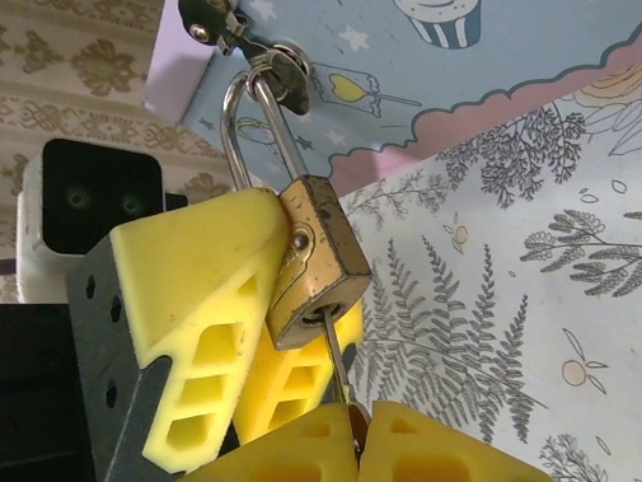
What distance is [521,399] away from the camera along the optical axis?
16.7cm

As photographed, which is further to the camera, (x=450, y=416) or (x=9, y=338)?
(x=450, y=416)

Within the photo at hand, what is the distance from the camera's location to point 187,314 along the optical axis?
9.6 centimetres

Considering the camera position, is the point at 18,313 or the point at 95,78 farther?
the point at 95,78

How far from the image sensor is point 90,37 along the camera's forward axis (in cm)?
60.9

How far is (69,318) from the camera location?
146mm

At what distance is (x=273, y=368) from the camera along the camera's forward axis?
117 mm

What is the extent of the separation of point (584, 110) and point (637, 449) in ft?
0.333

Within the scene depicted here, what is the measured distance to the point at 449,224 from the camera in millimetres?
212

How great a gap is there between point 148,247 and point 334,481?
0.064 meters

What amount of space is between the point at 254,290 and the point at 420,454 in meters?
0.047

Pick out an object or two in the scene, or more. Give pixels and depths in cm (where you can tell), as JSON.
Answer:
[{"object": "small brass-gold padlock", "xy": [319, 261], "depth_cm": 9.7}, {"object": "pale blue cartoon-printed tin", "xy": [538, 38]}, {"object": "slim silver key", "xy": [336, 363]}, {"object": "floral-print table", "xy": [614, 318], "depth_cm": 13.7}]

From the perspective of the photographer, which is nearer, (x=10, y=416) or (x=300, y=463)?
(x=300, y=463)

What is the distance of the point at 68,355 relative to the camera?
13.9cm

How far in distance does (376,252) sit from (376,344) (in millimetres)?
49

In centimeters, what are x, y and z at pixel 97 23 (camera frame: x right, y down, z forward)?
(-26.9, -26.2, 61.0)

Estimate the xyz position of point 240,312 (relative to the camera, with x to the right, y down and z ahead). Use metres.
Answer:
(-0.016, 0.014, 0.102)

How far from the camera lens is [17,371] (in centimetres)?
13.0
